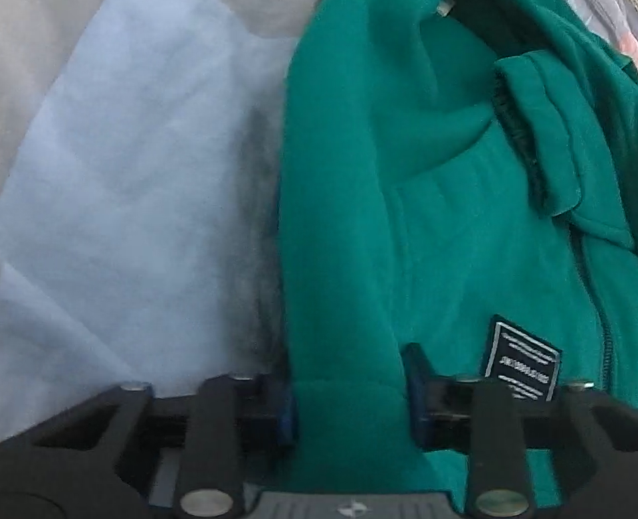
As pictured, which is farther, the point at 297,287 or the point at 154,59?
the point at 154,59

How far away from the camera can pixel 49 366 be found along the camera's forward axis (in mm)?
116

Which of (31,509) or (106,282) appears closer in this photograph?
(31,509)

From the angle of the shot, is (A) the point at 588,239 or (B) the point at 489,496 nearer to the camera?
(B) the point at 489,496

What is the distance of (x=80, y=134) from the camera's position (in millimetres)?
148

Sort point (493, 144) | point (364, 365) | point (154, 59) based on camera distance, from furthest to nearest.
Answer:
point (493, 144) → point (154, 59) → point (364, 365)

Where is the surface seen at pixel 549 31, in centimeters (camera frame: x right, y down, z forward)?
(17.9, -17.9, 33.6)

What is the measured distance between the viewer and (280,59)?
222 millimetres

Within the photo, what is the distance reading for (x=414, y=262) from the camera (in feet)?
0.626

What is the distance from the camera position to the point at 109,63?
161mm

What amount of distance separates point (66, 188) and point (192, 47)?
84 mm

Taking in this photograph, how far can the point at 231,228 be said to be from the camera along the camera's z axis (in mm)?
170

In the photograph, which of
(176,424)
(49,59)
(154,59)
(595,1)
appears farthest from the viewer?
(595,1)

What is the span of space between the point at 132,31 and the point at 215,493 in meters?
0.170

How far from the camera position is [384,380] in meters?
0.122

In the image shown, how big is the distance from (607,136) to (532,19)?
115 millimetres

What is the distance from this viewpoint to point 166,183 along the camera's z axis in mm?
161

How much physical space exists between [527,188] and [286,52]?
0.159 m

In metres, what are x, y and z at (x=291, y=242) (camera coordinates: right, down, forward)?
(-0.008, -0.005, 0.148)

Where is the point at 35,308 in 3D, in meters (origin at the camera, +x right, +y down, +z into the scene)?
(-0.077, 0.014, 0.120)

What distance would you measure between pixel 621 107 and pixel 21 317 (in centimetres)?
42.4

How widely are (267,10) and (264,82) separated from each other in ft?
0.185

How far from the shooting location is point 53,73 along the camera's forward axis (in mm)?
147
